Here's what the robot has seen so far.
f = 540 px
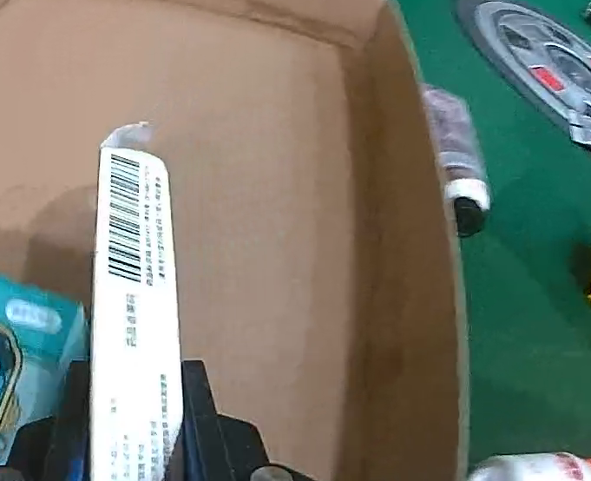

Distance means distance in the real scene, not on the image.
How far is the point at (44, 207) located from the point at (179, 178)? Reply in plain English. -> Straight-line distance, the point at (44, 207) to the point at (179, 178): 5.0 cm.
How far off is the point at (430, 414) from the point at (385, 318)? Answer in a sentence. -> The distance from the point at (385, 318) to the point at (430, 414) is 4.6 cm.
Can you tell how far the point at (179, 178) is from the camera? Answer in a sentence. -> The point at (179, 178) has a depth from the camera of 18.8 cm.
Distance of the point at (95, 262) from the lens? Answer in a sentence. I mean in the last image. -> Relative to the camera, the point at (95, 262) sits at a depth of 10.3 cm.
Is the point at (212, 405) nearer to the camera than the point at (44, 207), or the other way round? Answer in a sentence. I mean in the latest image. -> Looking at the point at (44, 207) and the point at (212, 405), the camera sits closer to the point at (212, 405).
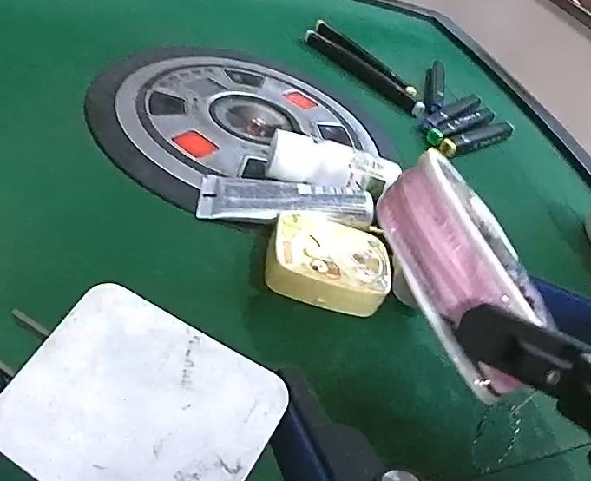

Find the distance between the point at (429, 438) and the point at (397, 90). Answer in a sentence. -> The estimated distance from the point at (397, 90) to the point at (429, 438) is 33.9 cm.
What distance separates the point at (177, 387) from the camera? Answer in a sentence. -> In this image, the depth of the point at (177, 387) is roughly 10.0 cm.
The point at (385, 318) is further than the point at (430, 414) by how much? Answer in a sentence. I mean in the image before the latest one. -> The distance from the camera to the point at (385, 318) exceeds that to the point at (430, 414) by 4.1 cm.
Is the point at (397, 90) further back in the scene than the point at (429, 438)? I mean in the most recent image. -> yes
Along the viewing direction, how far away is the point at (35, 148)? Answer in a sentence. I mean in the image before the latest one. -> The distance from the camera to the point at (35, 148) comes out to 17.7 cm.
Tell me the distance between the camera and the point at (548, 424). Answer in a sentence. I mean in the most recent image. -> Seen from the camera, the point at (548, 424) lies at a depth of 26.2 cm.
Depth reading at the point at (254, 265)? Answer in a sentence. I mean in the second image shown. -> The depth at the point at (254, 265) is 27.0 cm.
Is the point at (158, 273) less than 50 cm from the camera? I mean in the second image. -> yes
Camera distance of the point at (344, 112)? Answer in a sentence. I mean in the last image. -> The estimated depth of the point at (344, 112) from the camera is 43.2 cm.
